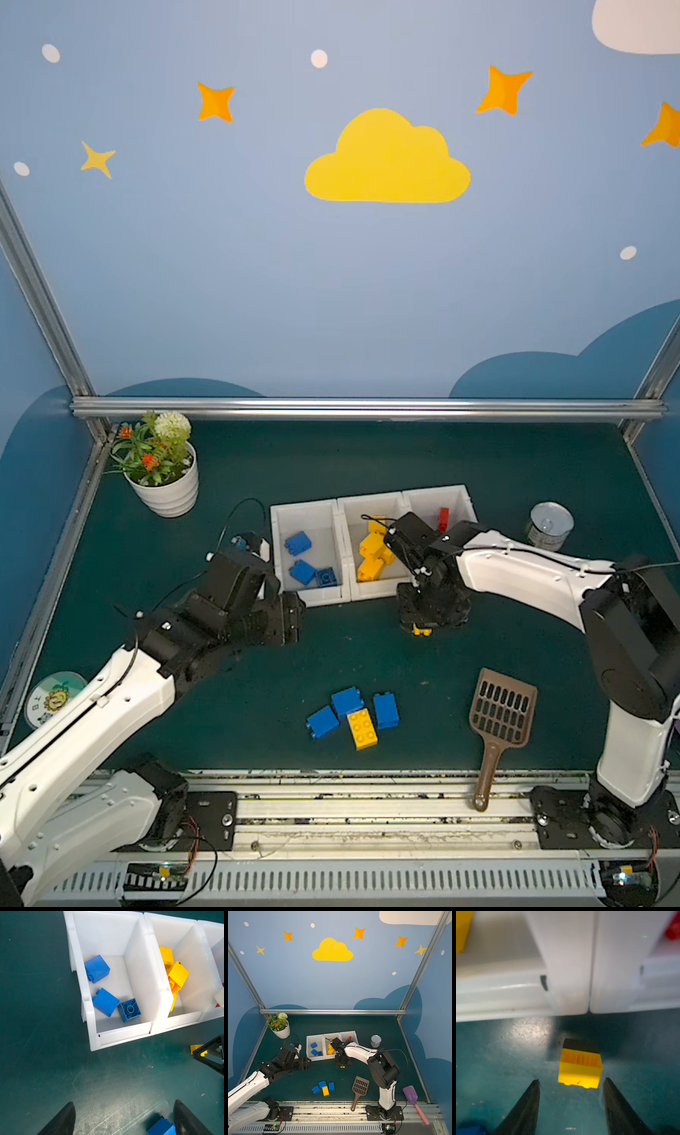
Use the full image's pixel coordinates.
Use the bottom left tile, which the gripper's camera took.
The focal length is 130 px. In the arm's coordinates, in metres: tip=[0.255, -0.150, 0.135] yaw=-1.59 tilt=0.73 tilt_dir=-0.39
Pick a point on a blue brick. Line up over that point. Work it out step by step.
Blue brick: at (161, 1127)
Where the gripper would land: (99, 1079)
Error right in the image: about 0.105 m
Error up in the image: about -0.076 m
Image right, in the arm's axes = (cos(yaw), sin(yaw)) = (cos(-1.59), sin(-1.59)) = (-0.019, -1.000)
Image up, in the arm's axes = (-sin(yaw), cos(yaw)) = (1.000, -0.019)
Move = error right * image right + error up * image up = 0.105 * (-0.019, -1.000) + (-0.076) * (1.000, -0.019) = (-0.078, -0.104) m
New position = tip + move = (0.255, -0.150) + (-0.078, -0.104) = (0.177, -0.254) m
Length of the move = sqrt((-0.078)^2 + (-0.104)^2) = 0.130 m
Lined up before the move (within 0.02 m)? 0.130 >= 0.02, so no
